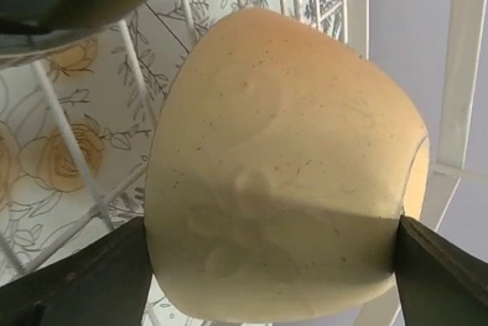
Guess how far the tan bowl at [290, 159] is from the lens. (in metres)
0.122 m

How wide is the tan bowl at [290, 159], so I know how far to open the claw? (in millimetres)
67 mm

